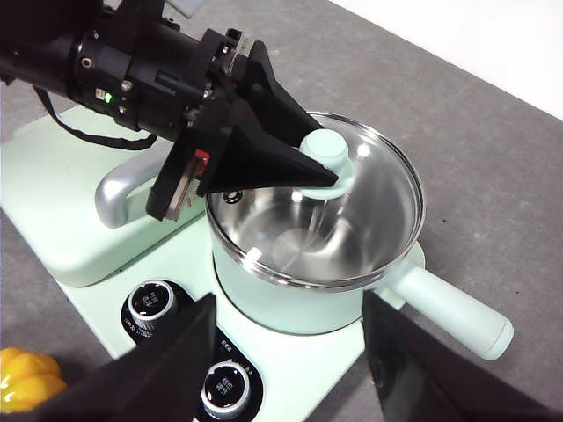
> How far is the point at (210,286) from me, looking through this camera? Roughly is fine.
33cm.
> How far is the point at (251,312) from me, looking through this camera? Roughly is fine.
31cm.
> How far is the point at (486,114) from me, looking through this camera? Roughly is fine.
59cm.
